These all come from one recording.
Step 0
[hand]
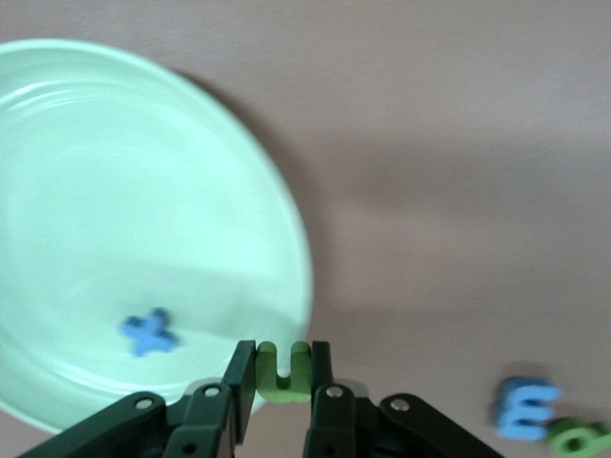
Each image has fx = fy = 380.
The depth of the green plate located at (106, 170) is 181 mm.
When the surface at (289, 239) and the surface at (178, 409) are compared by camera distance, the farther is the surface at (289, 239).
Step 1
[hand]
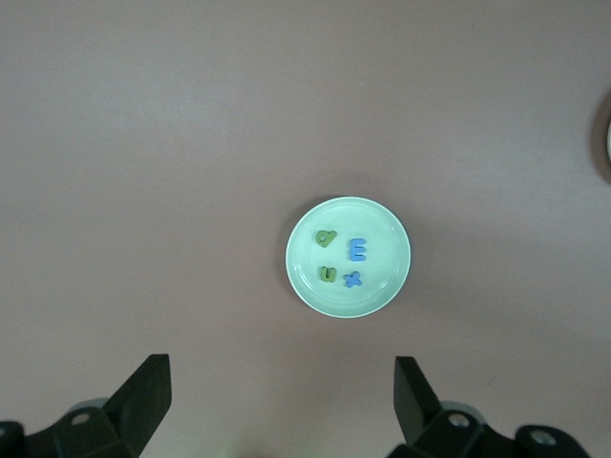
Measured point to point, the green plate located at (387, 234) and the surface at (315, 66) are 287 mm apart.
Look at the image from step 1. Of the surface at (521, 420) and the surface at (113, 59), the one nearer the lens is the surface at (113, 59).
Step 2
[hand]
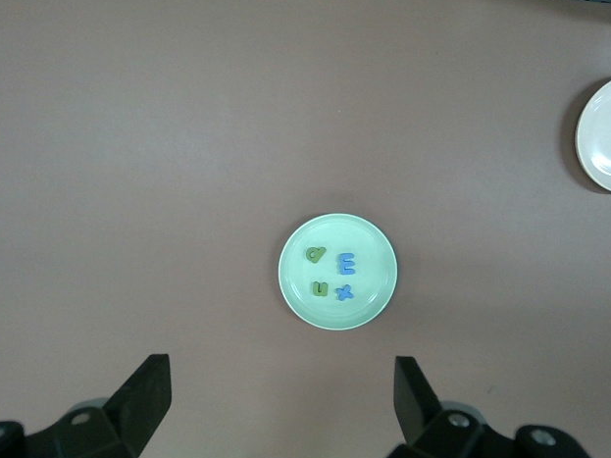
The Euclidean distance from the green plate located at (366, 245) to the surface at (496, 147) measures 279 mm.
